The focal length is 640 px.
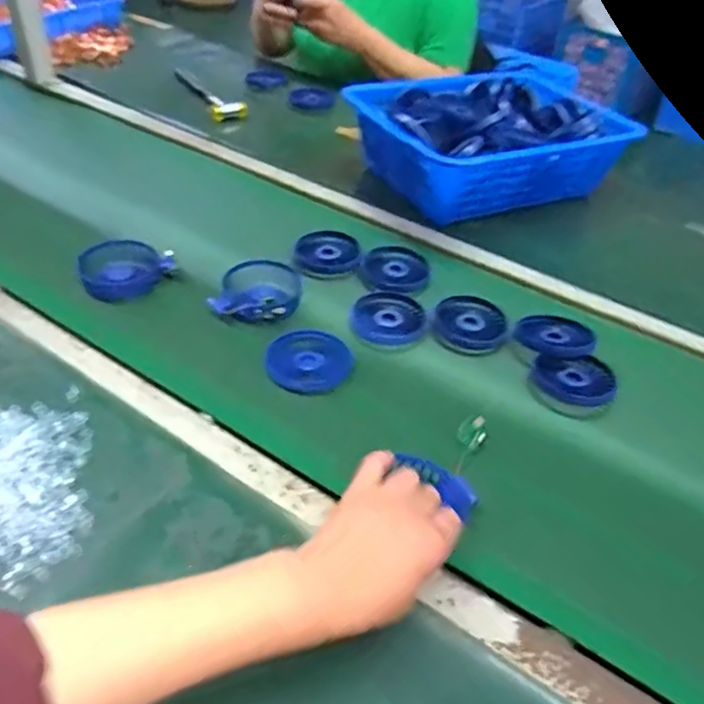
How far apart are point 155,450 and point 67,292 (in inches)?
16.83

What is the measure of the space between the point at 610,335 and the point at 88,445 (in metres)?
0.540

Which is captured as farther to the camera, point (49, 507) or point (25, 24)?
point (25, 24)

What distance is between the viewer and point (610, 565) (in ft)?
1.781

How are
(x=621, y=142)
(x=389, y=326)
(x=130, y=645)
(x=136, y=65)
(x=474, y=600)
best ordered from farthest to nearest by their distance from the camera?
(x=136, y=65)
(x=621, y=142)
(x=389, y=326)
(x=474, y=600)
(x=130, y=645)

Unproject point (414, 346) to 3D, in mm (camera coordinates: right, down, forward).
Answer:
(69, -6, 710)

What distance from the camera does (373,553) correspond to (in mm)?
394

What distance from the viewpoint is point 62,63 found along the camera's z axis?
1.228 meters

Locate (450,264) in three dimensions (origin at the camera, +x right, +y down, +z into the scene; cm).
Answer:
(12.8, -11.4, 83.2)

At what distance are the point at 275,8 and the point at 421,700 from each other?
1.154 metres

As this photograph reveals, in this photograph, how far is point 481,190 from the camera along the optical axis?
2.822 feet

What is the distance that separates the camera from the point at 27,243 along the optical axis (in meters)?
0.896

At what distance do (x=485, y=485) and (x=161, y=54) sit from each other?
1.147 m

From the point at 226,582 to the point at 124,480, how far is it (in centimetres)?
20.7

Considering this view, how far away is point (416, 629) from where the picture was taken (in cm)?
44.2

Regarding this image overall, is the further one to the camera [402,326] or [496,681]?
[402,326]

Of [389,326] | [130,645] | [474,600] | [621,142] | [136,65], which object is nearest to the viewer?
[130,645]

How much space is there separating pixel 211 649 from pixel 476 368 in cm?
43.0

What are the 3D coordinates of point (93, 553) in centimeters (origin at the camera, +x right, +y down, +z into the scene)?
(-19.9, 15.4, 49.1)

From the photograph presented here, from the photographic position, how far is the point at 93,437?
565 millimetres

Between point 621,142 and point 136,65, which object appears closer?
point 621,142

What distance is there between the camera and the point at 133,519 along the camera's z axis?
51.3 cm

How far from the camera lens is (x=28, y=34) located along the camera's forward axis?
110.5cm
